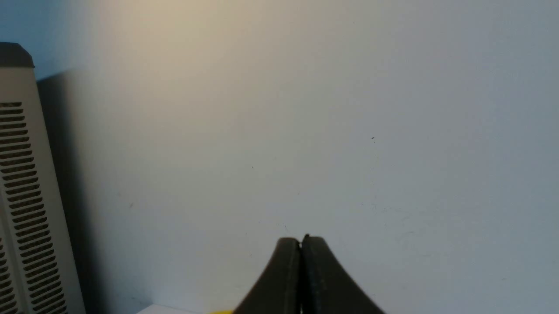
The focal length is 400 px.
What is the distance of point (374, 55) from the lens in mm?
594

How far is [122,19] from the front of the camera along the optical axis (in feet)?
2.716

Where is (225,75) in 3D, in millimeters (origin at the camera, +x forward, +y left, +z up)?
(734, 115, 165)

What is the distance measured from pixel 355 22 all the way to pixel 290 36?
11.3 centimetres

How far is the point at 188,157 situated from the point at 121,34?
0.296 m

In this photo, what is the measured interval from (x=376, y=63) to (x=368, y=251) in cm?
31.6

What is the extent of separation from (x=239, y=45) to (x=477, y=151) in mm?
427

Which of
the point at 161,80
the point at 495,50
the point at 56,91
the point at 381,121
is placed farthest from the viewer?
the point at 56,91

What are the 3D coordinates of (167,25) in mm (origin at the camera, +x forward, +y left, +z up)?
(773, 234, 269)

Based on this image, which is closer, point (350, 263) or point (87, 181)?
point (350, 263)

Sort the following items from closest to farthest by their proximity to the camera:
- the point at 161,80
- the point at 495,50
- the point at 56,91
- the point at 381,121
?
the point at 495,50 → the point at 381,121 → the point at 161,80 → the point at 56,91

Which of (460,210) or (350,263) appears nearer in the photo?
(460,210)

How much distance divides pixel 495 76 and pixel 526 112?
61 mm

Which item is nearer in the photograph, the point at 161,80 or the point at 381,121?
the point at 381,121

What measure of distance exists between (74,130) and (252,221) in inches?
21.62

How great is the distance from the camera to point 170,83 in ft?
2.639

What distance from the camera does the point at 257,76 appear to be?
0.702 meters

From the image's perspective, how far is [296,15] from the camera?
63.8 cm

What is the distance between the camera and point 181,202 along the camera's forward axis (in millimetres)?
883

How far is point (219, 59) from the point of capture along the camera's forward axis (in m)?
0.732

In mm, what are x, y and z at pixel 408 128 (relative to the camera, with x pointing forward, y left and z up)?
(596, -182, 54)

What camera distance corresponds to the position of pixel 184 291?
958mm

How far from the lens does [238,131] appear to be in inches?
29.66
